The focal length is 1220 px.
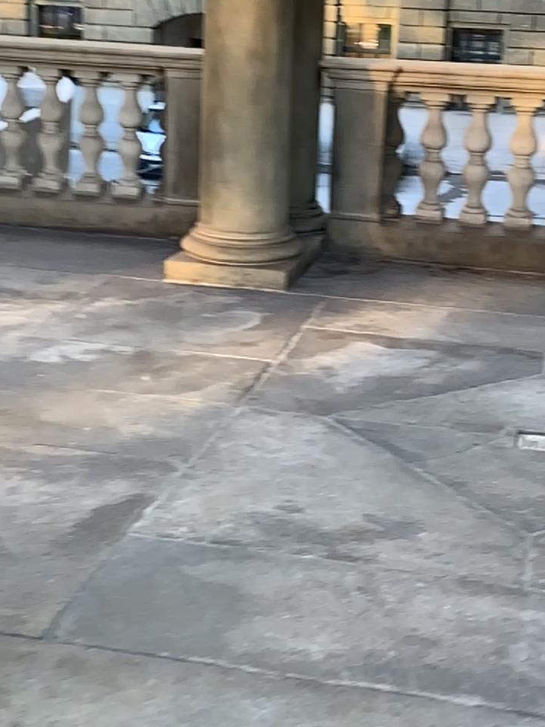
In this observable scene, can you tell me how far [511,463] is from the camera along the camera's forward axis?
363 centimetres

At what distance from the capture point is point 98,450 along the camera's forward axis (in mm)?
3638

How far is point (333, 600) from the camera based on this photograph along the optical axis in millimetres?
2824

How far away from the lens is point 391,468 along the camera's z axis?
357cm

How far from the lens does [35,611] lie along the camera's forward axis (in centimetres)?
275

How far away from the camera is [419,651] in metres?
2.62

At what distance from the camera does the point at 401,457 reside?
3661 mm

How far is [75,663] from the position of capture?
8.40 ft

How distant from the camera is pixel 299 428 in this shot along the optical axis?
387 cm
